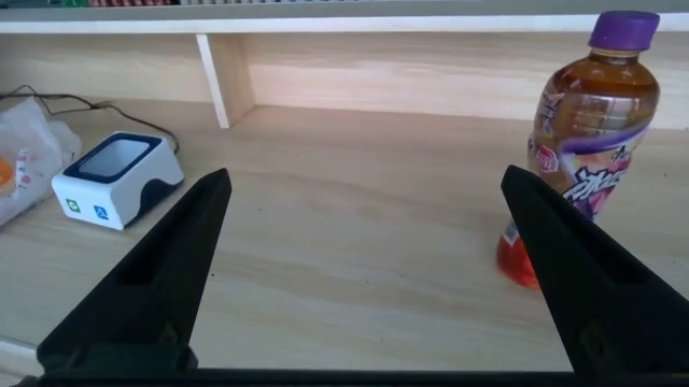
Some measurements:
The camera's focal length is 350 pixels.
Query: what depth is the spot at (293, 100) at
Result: 63.4 centimeters
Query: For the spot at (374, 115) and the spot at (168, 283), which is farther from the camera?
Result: the spot at (374, 115)
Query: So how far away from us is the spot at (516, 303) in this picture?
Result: 30.2 centimeters
